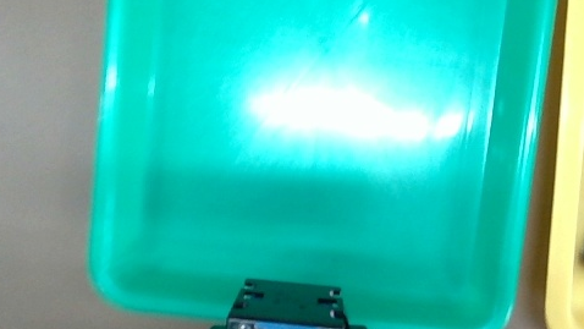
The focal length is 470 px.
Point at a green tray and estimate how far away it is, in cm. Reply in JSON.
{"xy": [328, 53], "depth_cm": 28.9}
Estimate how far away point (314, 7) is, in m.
0.287
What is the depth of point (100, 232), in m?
0.276
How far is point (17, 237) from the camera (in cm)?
30.1
